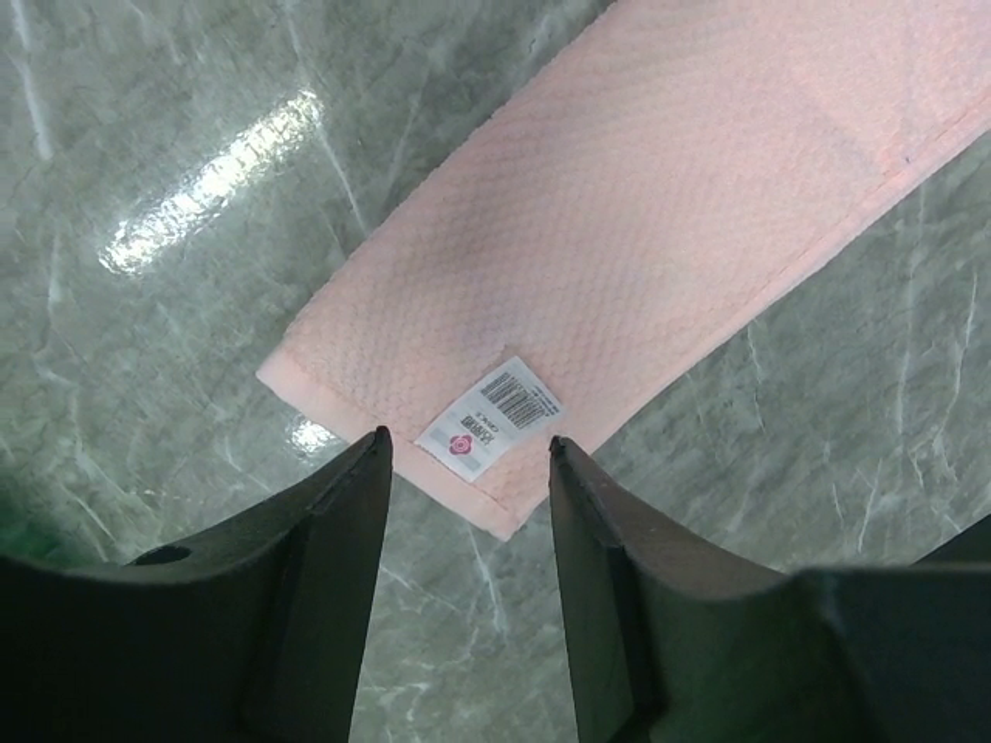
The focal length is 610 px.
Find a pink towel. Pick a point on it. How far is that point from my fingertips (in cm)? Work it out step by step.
Where the fingertips would meet: pixel (469, 447), depth ~ 14.9 cm
Pink towel: pixel (706, 146), depth ~ 20.0 cm
Forward = object depth - fingertip depth = 20.0 - 14.9 = 5.1 cm
Right of the fingertips ~ 7.7 cm
Down from the fingertips ~ -9.4 cm
Straight-line distance = sqrt(forward**2 + right**2 + down**2) = sqrt(5.1**2 + 7.7**2 + (-9.4)**2) = 13.2 cm
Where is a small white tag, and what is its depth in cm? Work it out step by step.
Location: (511, 406)
Edge pixels: (442, 462), (540, 381)
Size in pixels = sqrt((540 - 442)**2 + (462 - 381)**2) = 127 px
True size ~ 4.7 cm
Distance from the camera = focal length * true size / size in pixels = 610 * 4.7 / 127 = 22.6 cm
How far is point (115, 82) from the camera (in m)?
0.173
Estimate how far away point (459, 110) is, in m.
0.192
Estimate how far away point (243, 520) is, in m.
0.090
